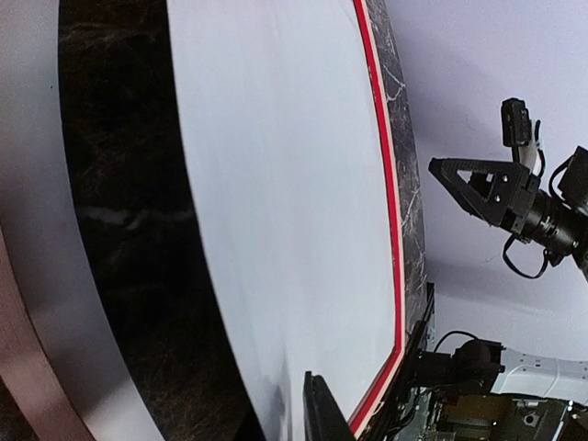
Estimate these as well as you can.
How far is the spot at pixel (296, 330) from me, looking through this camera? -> Estimated at 181 mm.
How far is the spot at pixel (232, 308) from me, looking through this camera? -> Estimated at 143 mm.
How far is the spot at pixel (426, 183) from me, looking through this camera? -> Estimated at 569 mm.
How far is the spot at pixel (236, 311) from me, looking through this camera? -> Estimated at 143 mm.
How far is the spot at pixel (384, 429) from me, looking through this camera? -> Estimated at 373 mm.
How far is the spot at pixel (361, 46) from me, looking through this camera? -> Estimated at 278 mm.
